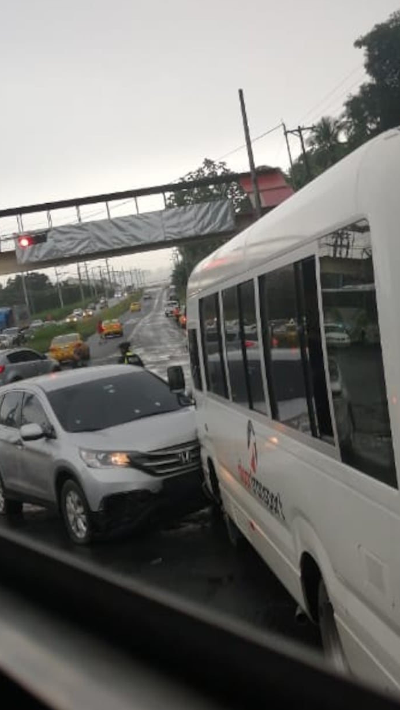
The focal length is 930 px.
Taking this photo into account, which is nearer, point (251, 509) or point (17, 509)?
point (251, 509)

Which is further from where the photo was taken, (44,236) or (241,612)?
(44,236)

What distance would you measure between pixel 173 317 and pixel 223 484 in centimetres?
5754

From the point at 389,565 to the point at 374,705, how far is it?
2.63m

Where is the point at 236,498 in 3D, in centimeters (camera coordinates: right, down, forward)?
(31, 118, 771)

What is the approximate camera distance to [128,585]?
1258 millimetres

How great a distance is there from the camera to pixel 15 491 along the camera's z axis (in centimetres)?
1142

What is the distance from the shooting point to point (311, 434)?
4726mm

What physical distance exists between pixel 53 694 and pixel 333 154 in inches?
2572

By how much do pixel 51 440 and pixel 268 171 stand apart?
37.8 m

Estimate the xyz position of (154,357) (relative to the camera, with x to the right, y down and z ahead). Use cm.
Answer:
(-168, 9, 3446)

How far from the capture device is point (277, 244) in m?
5.31

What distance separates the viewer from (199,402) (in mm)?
9793

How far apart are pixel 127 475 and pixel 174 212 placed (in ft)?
107

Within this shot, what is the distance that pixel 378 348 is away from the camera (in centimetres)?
347

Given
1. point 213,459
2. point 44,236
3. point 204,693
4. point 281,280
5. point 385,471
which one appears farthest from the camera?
point 44,236

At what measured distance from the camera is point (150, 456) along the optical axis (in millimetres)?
9334

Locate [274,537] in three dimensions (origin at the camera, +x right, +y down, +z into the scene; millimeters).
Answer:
(486, 1185, 6070)

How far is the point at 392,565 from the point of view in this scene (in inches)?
133

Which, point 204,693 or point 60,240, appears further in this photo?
point 60,240

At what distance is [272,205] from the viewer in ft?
152

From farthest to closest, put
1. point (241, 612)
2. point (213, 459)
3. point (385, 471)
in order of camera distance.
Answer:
point (213, 459) > point (241, 612) > point (385, 471)

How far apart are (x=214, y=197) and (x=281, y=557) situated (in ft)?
216
